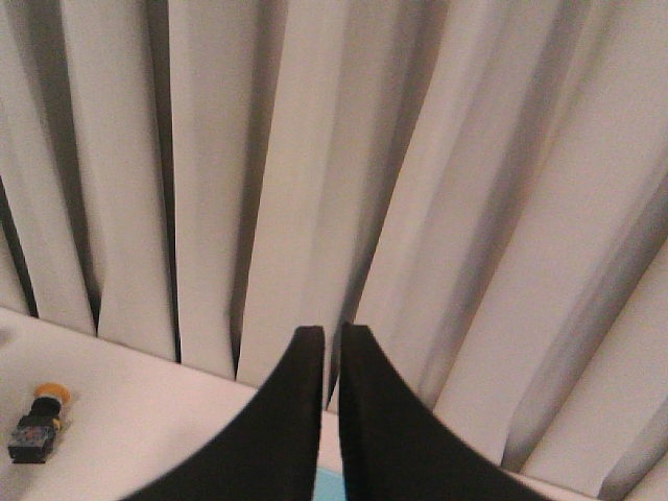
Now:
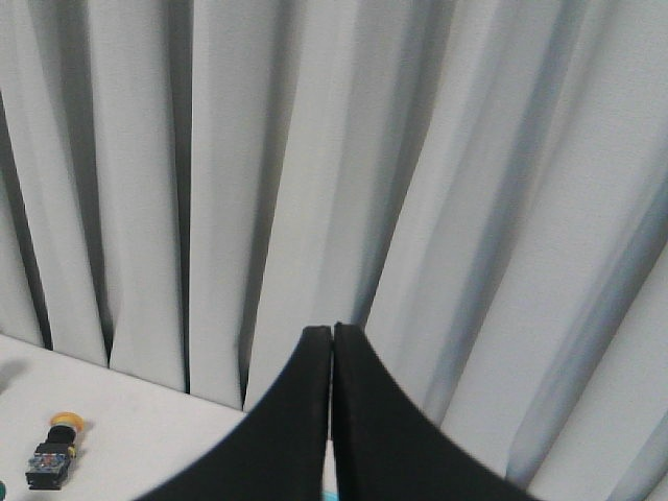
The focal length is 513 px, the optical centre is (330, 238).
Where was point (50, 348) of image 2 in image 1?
[35, 315]
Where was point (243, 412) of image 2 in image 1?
[236, 384]
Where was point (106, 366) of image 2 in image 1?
[94, 334]
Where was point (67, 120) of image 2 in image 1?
[38, 75]
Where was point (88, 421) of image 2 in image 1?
[73, 392]
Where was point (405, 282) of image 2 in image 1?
[403, 252]
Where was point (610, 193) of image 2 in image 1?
[629, 158]
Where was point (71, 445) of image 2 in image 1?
[56, 417]
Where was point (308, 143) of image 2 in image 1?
[299, 101]
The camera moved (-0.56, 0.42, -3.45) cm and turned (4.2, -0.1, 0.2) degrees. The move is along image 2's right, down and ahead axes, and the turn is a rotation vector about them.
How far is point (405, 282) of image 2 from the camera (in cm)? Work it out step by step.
In image 1: (403, 252)
Lens distortion: small
Without the rotation = (403, 252) rotated by (-4.2, 0.1, -0.2) degrees = (404, 290)
Parallax in y = 290 - 282 = 8 px, too small to triangulate
Estimated depth ~ 51.2 cm
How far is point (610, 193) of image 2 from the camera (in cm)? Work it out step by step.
In image 1: (629, 158)
Lens distortion: small
Without the rotation = (629, 158) rotated by (-4.2, 0.1, -0.2) degrees = (627, 195)
Parallax in x = 627 - 610 = 17 px
Pixels from centre = 627 - 330 = 297 px
Depth = (focal length * move right - pixels from centre * move ahead) / parallax = (513 * (-0.56) - 297 * (-3.45)) / 17 = (-287.28 - (-1024.65)) / 17 = 737.37 / 17 = 43.4 cm
